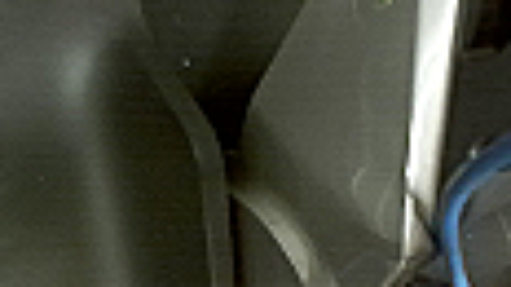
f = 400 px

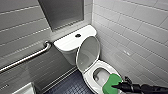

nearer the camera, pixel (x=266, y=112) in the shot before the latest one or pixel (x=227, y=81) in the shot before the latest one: pixel (x=266, y=112) in the shot before the latest one
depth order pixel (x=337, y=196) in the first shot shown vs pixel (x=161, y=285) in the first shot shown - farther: pixel (x=161, y=285) in the first shot shown
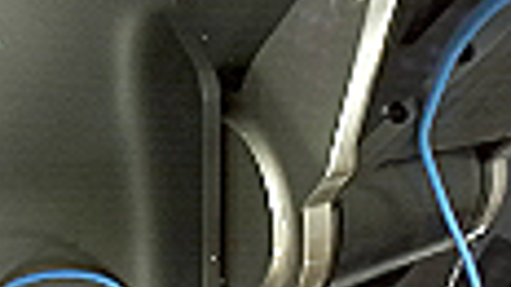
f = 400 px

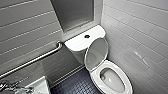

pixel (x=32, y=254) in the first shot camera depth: 14.6 centimetres
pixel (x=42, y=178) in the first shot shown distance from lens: 14.7 centimetres
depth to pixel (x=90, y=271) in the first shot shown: 15.8 centimetres
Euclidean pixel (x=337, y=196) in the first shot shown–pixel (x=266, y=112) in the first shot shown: 3.9 centimetres
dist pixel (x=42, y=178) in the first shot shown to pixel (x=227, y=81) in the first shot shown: 11.1 centimetres
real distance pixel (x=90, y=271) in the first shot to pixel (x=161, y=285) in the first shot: 3.0 centimetres
